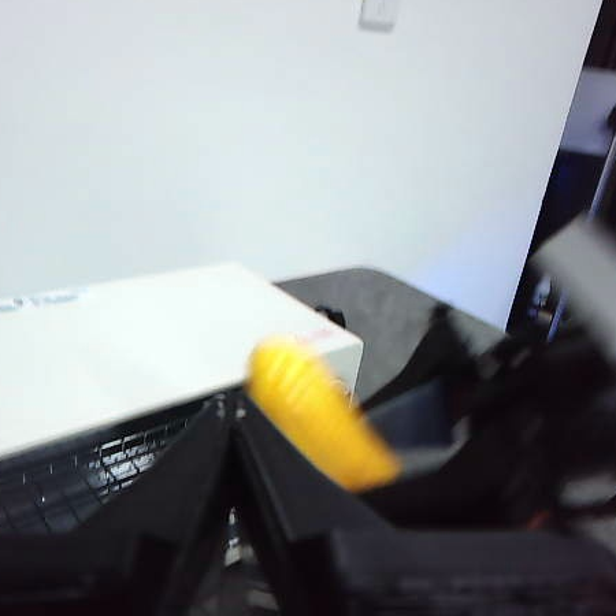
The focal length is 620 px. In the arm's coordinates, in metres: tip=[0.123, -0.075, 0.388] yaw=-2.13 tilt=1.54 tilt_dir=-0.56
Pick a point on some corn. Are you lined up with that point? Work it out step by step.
Corn: pixel (321, 414)
Spot straight below the gripper: below the image
Offset right in the image: about 0.044 m
Offset up in the image: about 0.118 m
Image right, in the arm's axes = (cos(yaw), sin(yaw)) = (cos(-2.13), sin(-2.13)) = (-0.531, -0.848)
Image up, in the arm's axes = (-sin(yaw), cos(yaw)) = (0.848, -0.531)
Move = offset right * image right + offset up * image up = 0.044 * (-0.531, -0.848) + 0.118 * (0.848, -0.531) = (0.077, -0.100) m
Goal = tip + move = (0.123, -0.075) + (0.077, -0.100) = (0.200, -0.175) m
Distance to move = sqrt(0.077^2 + (-0.100)^2) = 0.126 m
Lined up (within 0.02 m)? 0.126 >= 0.02, so no
